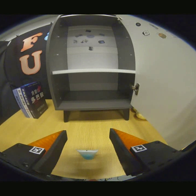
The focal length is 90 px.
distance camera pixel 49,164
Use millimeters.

about 55 mm

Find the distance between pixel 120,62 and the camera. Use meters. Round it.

about 0.54 m

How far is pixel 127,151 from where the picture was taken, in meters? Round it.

about 0.08 m

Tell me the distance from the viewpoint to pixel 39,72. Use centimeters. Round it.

about 74 cm

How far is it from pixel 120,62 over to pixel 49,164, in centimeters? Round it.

about 63 cm

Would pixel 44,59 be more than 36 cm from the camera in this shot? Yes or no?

yes

